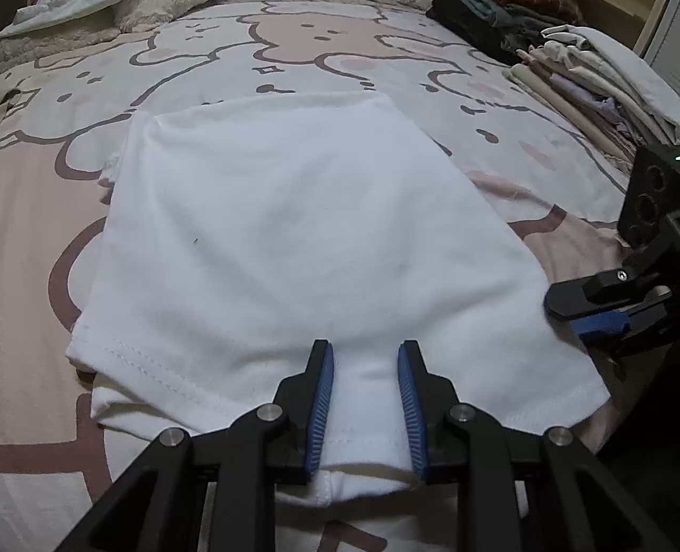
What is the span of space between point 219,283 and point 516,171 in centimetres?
23.2

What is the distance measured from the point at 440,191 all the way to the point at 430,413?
0.399 ft

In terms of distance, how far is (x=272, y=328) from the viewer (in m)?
0.111

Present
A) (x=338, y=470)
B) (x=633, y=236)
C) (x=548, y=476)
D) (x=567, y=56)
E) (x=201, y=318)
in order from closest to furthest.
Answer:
1. (x=548, y=476)
2. (x=338, y=470)
3. (x=201, y=318)
4. (x=633, y=236)
5. (x=567, y=56)

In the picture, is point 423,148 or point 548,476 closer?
point 548,476

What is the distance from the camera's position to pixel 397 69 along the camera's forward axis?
0.332 m

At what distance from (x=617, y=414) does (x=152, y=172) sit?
0.287 metres

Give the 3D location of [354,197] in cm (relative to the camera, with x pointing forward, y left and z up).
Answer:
(15.4, -0.7, 3.7)

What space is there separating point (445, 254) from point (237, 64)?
0.319 meters

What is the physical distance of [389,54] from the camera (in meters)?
0.372

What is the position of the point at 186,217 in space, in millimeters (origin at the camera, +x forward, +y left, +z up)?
(132, 68, 26)

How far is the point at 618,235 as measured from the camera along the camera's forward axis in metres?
0.193

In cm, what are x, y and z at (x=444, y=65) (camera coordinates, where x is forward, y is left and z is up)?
(38.2, -14.5, 30.3)

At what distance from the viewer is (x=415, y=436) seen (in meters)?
0.075

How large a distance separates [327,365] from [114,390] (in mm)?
74

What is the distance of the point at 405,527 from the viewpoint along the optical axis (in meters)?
0.088

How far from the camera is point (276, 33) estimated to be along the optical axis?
0.381 m

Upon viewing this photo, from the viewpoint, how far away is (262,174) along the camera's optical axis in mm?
157

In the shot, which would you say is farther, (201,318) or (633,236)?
(633,236)

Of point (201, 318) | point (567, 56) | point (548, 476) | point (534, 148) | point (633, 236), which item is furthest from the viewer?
point (567, 56)

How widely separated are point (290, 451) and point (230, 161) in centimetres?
14.5

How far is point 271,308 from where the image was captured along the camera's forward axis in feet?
0.379

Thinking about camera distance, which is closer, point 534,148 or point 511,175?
point 511,175
